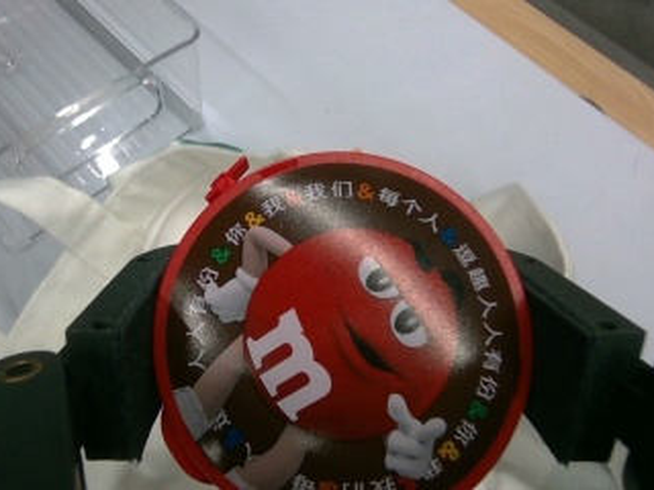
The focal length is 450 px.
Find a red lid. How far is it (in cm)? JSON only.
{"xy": [344, 358], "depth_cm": 7.0}
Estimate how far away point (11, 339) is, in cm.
23.8
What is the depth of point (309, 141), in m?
0.313
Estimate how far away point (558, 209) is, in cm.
31.5
